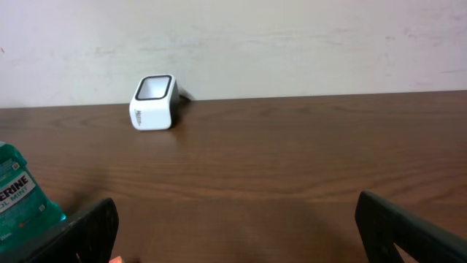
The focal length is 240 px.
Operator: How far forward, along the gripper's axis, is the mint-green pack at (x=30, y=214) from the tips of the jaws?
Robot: Roughly 12.6 centimetres
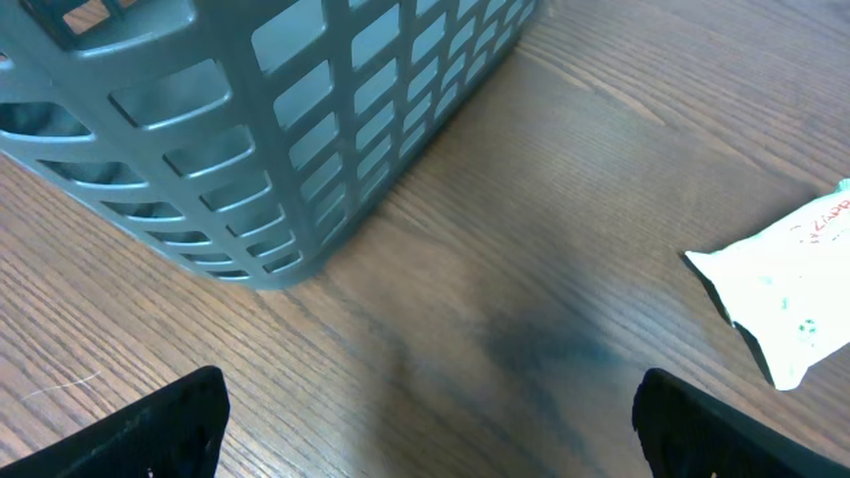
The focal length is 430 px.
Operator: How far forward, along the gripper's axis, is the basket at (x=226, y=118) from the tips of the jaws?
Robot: Roughly 4.5 centimetres
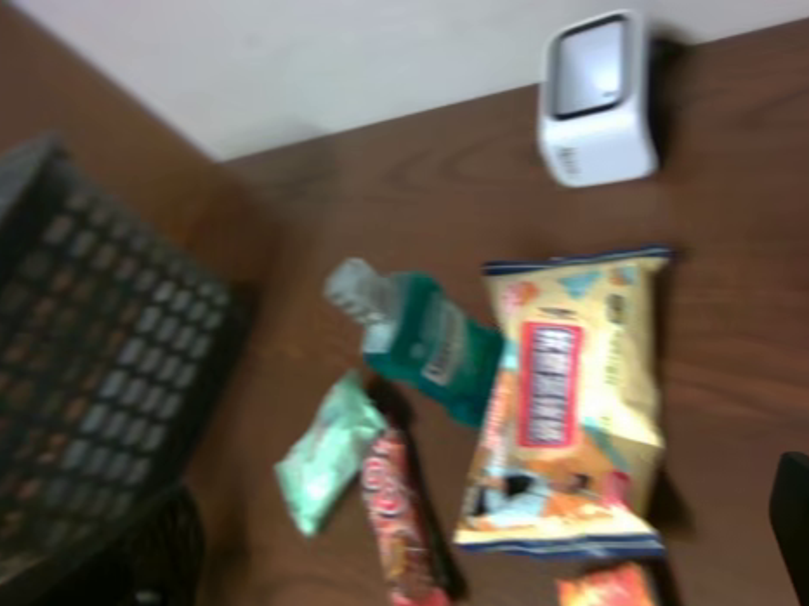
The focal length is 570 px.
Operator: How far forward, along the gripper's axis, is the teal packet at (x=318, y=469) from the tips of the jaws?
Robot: Roughly 30.3 centimetres
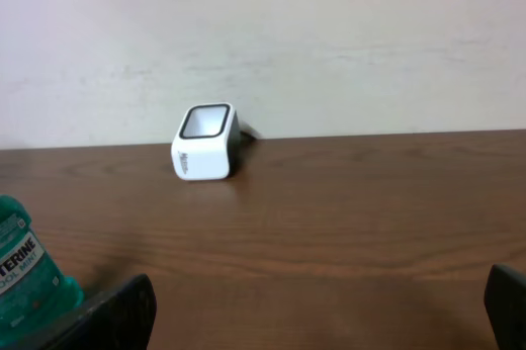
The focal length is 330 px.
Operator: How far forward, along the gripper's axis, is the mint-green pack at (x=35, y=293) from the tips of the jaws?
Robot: Roughly 12.7 centimetres
